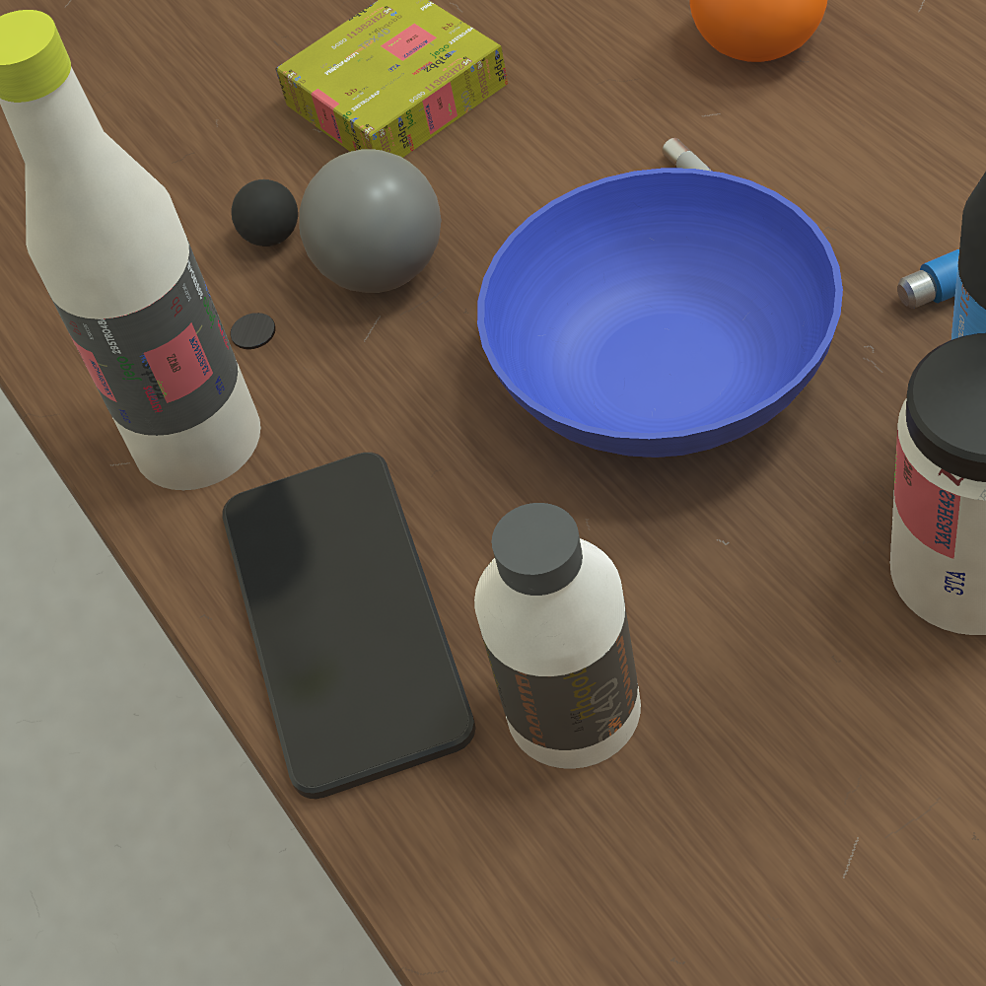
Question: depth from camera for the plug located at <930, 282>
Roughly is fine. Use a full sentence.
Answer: The plug located at <930, 282> appears at a camera distance of 78 cm.

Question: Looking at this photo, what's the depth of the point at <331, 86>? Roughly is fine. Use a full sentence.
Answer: The camera sees the point at <331, 86> at a depth of 90 cm.

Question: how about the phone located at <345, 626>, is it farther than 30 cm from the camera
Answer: yes

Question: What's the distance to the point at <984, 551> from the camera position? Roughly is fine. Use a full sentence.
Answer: The point at <984, 551> sits 64 cm from the camera.

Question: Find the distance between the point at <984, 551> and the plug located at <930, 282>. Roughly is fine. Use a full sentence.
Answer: The direct distance between the point at <984, 551> and the plug located at <930, 282> works out to 18 cm.

